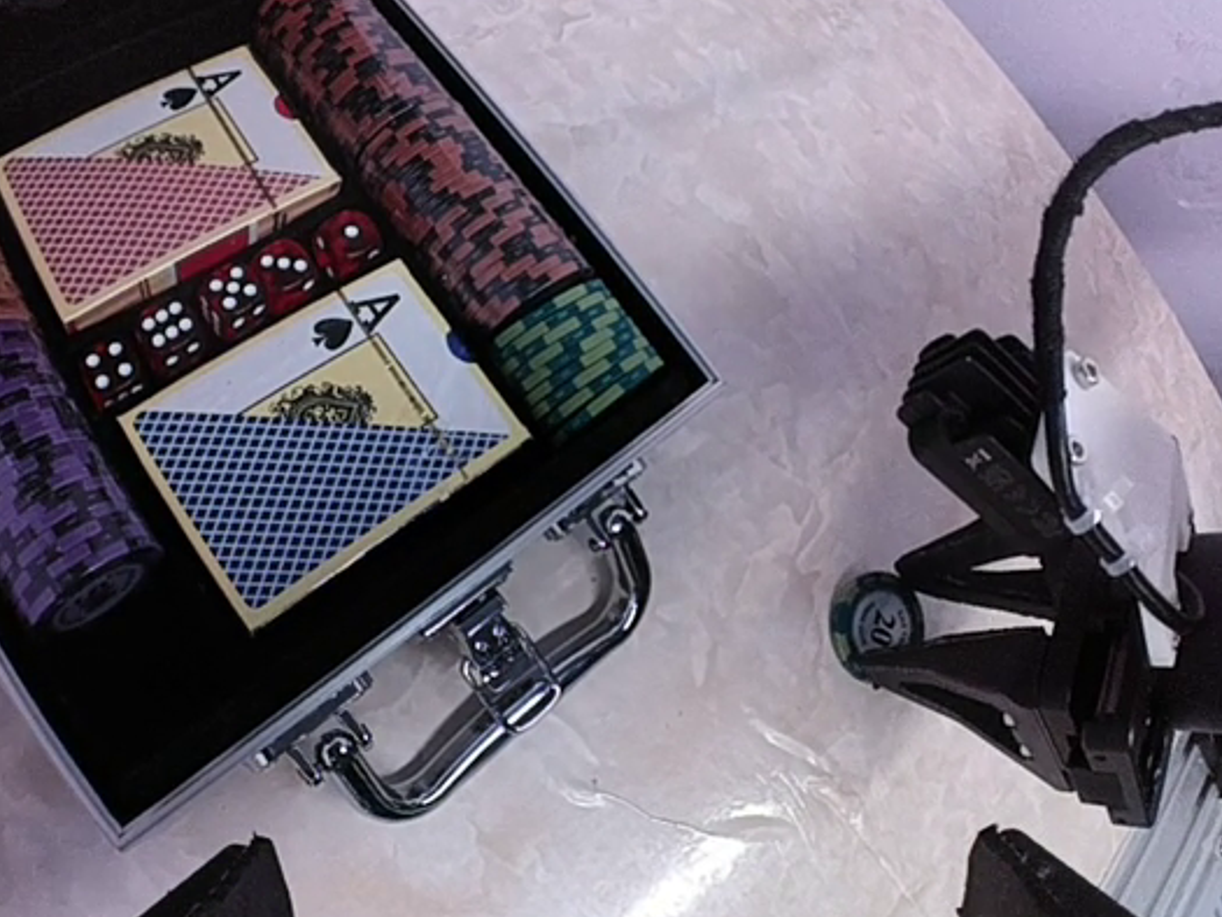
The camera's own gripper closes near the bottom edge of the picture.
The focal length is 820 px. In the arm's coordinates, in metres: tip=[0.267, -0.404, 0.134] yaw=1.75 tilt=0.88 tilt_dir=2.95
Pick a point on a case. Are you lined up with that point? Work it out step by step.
Case: at (1, 31)
Where the gripper would land if it went straight down: (432, 828)
Error right in the image ≈ -0.159 m
Error up in the image ≈ 0.203 m
Image right, in the arm's axes = (cos(yaw), sin(yaw)) = (cos(1.75), sin(1.75)) = (-0.178, 0.984)
Image up, in the arm's axes = (-sin(yaw), cos(yaw)) = (-0.984, -0.178)
Move = error right * image right + error up * image up = -0.159 * (-0.178, 0.984) + 0.203 * (-0.984, -0.178) = (-0.171, -0.193) m
New position = tip + move = (0.267, -0.404) + (-0.171, -0.193) = (0.096, -0.597) m
Length of the move = sqrt((-0.171)^2 + (-0.193)^2) = 0.258 m
Lined up (within 0.02 m)? 0.258 >= 0.02, so no
